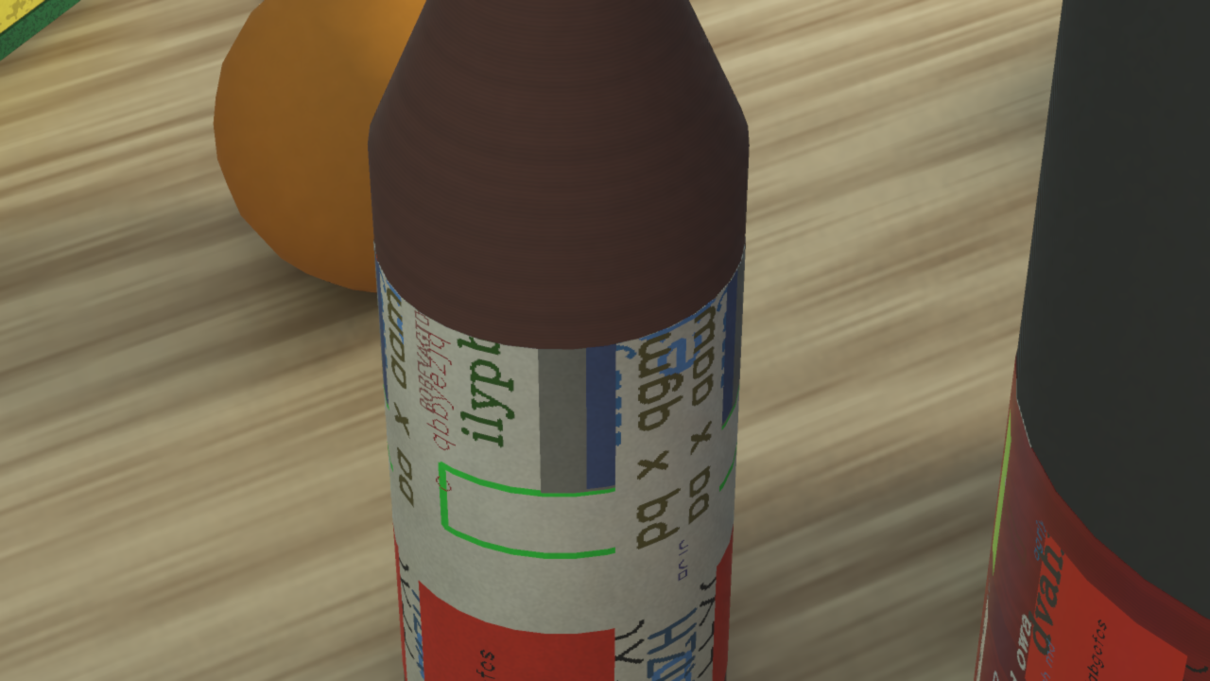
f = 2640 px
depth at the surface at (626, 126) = 36.4cm.
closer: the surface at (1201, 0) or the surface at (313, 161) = The surface at (1201, 0).
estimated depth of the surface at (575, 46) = 35.9cm.
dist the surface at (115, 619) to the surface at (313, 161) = 9.8cm.
